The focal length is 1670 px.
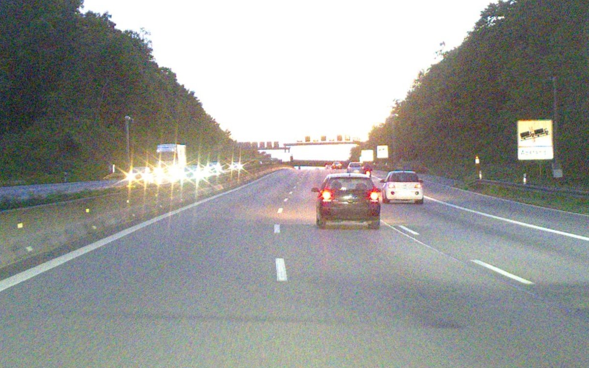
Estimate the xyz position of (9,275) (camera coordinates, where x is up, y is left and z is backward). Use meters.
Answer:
(-1.26, 3.97, -23.31)

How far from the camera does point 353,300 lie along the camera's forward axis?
65.0ft

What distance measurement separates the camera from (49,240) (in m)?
29.7

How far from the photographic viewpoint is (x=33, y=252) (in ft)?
89.8

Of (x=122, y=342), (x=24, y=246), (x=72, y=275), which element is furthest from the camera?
(x=24, y=246)

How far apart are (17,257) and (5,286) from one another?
4490mm

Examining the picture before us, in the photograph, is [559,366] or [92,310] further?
[92,310]

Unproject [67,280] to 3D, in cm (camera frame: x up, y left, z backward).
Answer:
(-130, 307, -2264)

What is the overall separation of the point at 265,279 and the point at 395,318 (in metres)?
6.05

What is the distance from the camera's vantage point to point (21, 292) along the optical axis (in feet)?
66.6

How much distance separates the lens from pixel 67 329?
632 inches

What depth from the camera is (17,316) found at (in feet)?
55.9

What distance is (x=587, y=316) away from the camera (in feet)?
60.2

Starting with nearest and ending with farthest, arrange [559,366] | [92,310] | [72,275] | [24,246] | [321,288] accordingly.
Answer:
[559,366] → [92,310] → [321,288] → [72,275] → [24,246]

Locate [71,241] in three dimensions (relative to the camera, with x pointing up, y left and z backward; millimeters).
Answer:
(-1098, 4285, -32103)

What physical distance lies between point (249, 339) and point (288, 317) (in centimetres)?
231

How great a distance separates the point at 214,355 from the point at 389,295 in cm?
718

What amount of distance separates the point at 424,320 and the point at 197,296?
12.3 ft

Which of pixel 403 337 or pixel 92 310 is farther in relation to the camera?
pixel 92 310

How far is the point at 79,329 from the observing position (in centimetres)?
1607

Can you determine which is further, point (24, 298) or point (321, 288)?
point (321, 288)

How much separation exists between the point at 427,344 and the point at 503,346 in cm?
68

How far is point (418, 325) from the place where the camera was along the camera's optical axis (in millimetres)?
16734
